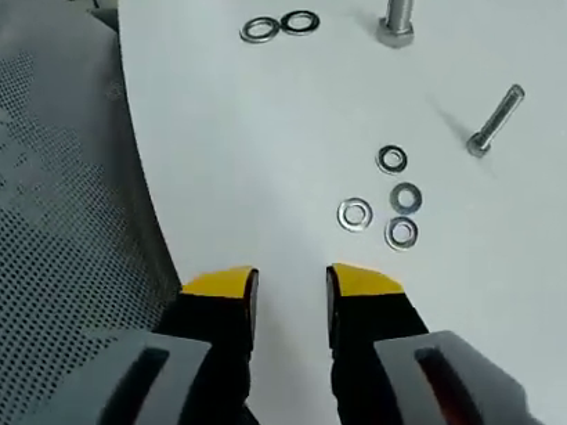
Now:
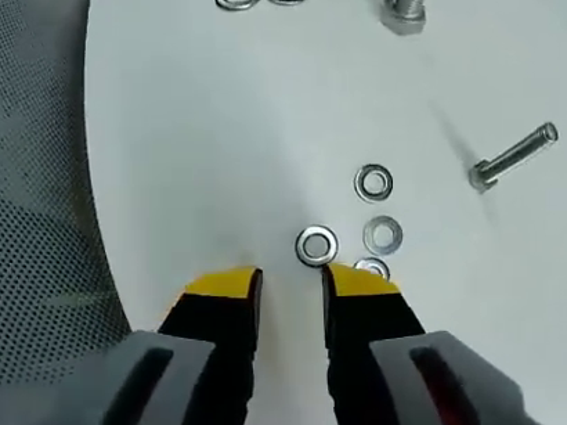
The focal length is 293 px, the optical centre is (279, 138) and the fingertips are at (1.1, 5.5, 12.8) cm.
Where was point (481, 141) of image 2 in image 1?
[473, 119]
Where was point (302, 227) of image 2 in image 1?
[338, 203]
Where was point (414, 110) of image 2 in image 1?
[413, 103]
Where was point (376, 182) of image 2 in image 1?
[393, 158]
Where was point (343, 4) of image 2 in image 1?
[345, 30]
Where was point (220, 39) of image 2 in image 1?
[247, 67]
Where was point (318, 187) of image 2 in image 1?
[343, 173]
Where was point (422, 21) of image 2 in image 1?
[411, 34]
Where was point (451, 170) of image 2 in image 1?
[451, 145]
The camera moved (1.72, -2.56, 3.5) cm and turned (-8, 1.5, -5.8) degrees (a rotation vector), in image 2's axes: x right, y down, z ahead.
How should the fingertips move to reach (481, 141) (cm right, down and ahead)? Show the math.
In image 1: (473, 119)
Lens distortion: large, but it has little effect on this depth
With the camera's turn undone = (473, 119) rotated by (8, -1.5, 5.8) degrees = (468, 97)
Shift in y = 97 - 141 = -44 px
Pixels from centre = 97 - 138 = -41 px
Depth = (focal length * move down - pixels from centre * move ahead) / shift = (293 * (-2.56) - (-41) * 3.5) / (-44) = (-750.08 - (-143.5)) / (-44) = -606.58 / (-44) = 13.8 cm
Right of the camera ≈ 11.6 cm
Down from the camera ≈ 0.2 cm
Offset = (right, down, depth) - fingertips = (11.6, 0.2, 13.8) - (1.1, 5.5, 12.8) = (10.5, -5.3, 1.0) cm
If I closed now, would that point be between the fingertips? no
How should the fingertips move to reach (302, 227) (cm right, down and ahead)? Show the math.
In image 1: (338, 203)
Lens distortion: small
With the camera's turn undone = (338, 203) rotated by (8, -1.5, 5.8) degrees = (324, 166)
Shift in y = 166 - 227 = -61 px
Pixels from centre = 166 - 138 = 28 px
Depth = (focal length * move down - pixels from centre * move ahead) / shift = (293 * (-2.56) - 28 * 3.5) / (-61) = (-750.08 - 98) / (-61) = -848.08 / (-61) = 13.9 cm
Right of the camera ≈ 1.2 cm
Down from the camera ≈ 4.4 cm
Offset = (right, down, depth) - fingertips = (1.2, 4.4, 13.9) - (1.1, 5.5, 12.8) = (0.1, -1.1, 1.1) cm
If I closed now, would that point be between the fingertips? maybe
